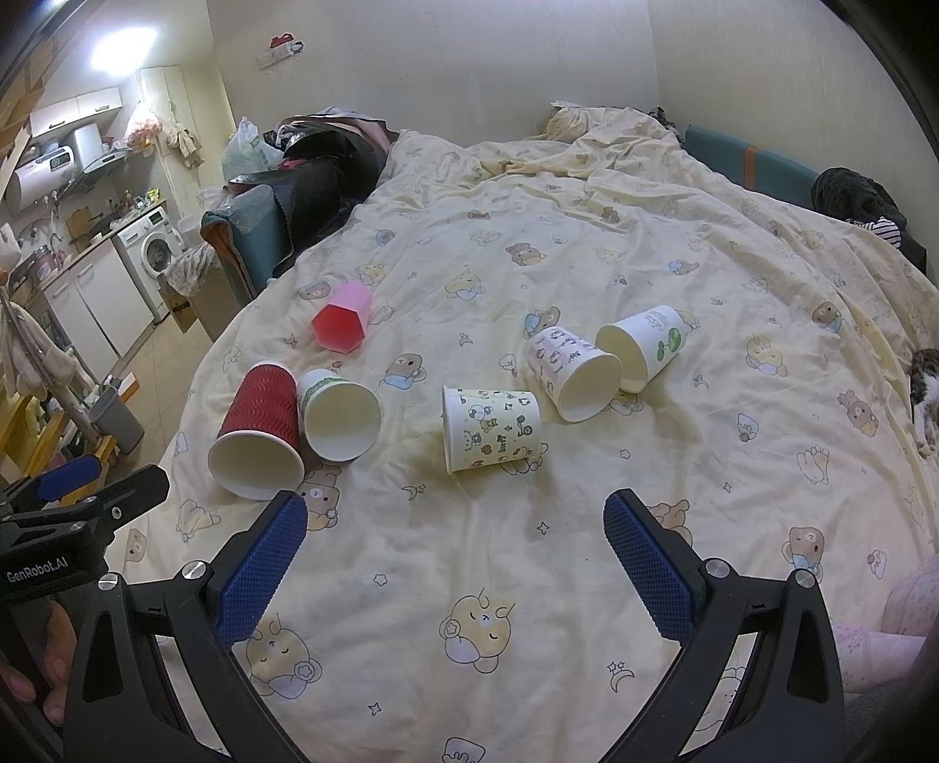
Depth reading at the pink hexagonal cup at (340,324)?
~409 millimetres
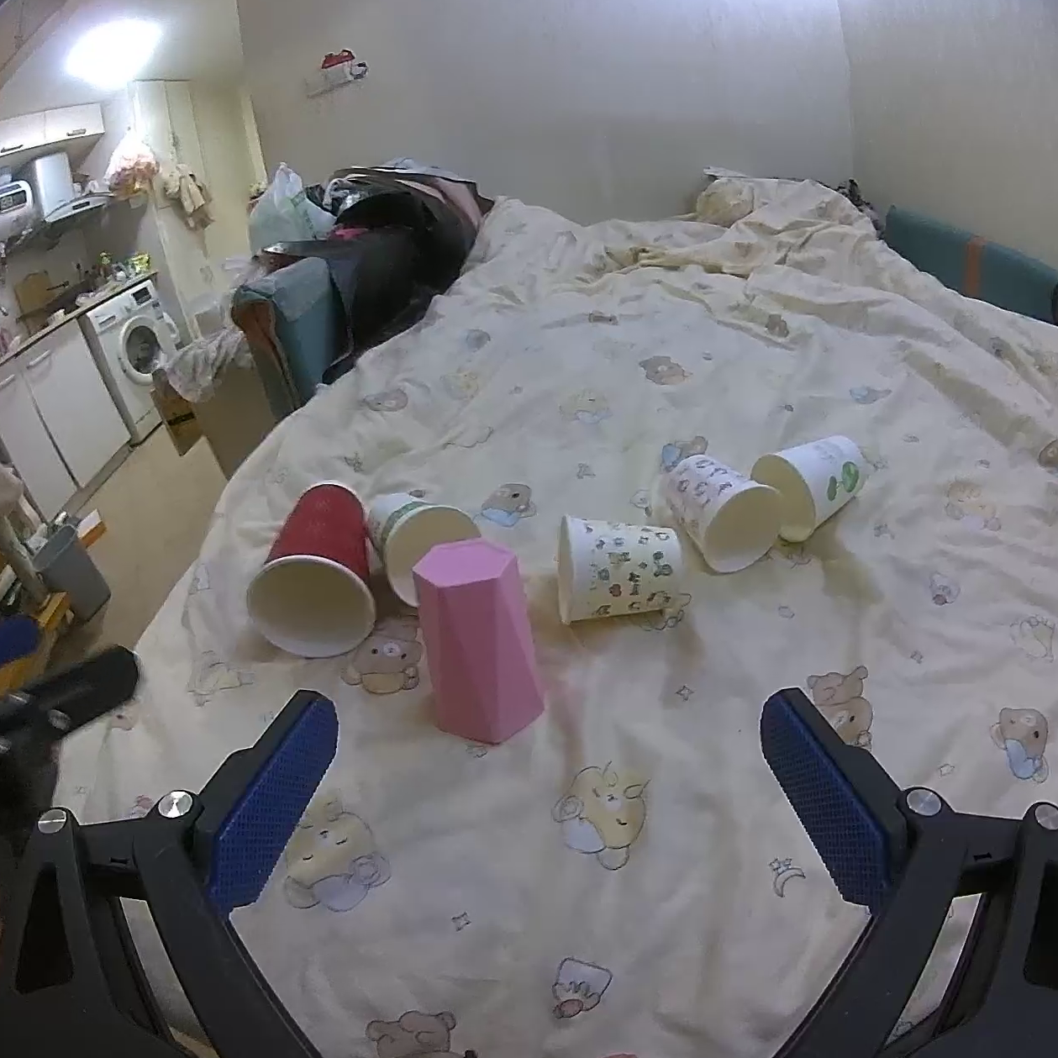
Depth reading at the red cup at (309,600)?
~309 millimetres
